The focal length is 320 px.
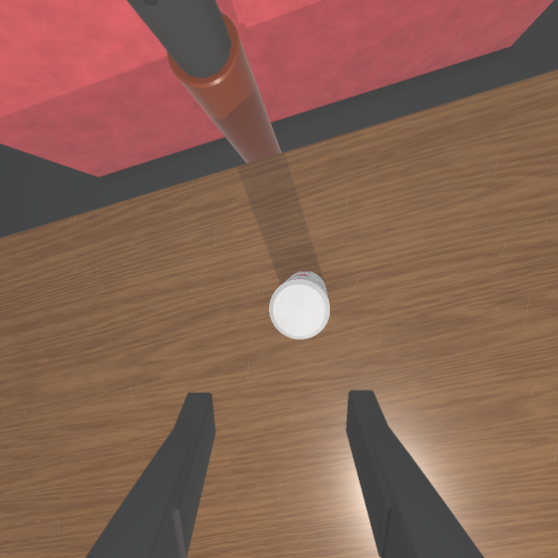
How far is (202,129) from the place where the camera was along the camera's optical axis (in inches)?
39.66

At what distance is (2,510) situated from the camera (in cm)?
49.1

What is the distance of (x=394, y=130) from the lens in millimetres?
378

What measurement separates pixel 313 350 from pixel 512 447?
269 millimetres

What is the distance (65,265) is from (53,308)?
0.065m

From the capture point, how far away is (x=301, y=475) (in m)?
0.427

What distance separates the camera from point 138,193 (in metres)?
1.161

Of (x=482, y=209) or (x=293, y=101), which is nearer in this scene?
(x=482, y=209)

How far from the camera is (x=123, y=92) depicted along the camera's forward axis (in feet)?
2.406

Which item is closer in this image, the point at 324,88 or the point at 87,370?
the point at 87,370

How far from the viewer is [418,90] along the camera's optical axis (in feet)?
3.344

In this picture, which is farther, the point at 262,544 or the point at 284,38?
the point at 284,38

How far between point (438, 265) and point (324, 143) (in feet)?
0.662

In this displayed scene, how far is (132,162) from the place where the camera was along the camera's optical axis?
1.125 m

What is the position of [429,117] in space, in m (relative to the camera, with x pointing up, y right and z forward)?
(0.189, 0.176, 0.372)

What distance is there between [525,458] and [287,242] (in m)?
0.394

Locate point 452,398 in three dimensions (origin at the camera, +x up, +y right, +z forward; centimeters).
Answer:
(-14.7, 21.5, 39.5)
